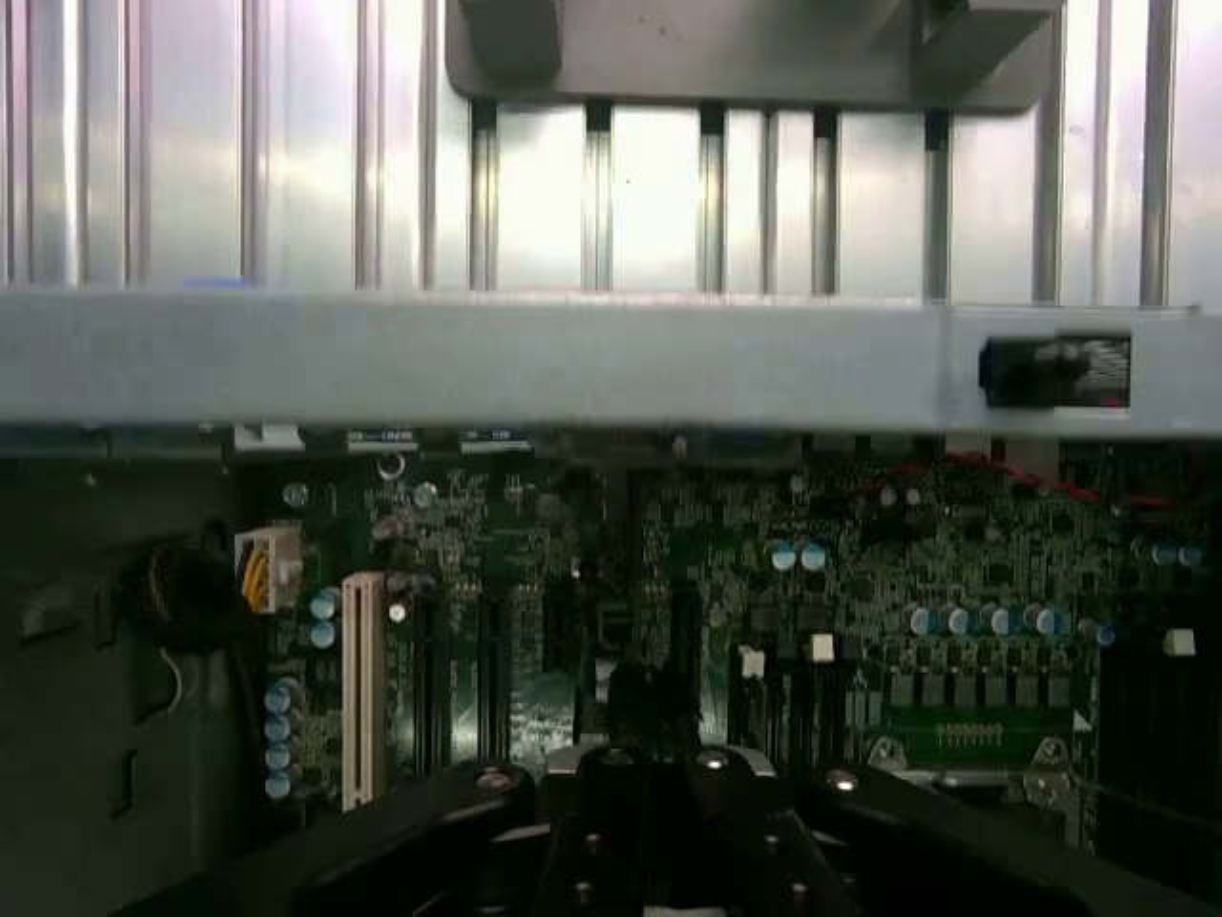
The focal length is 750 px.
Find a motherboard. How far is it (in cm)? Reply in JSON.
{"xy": [961, 587], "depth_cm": 24.5}
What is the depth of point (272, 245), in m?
0.255
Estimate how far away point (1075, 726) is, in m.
0.246
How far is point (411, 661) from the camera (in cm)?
24.0
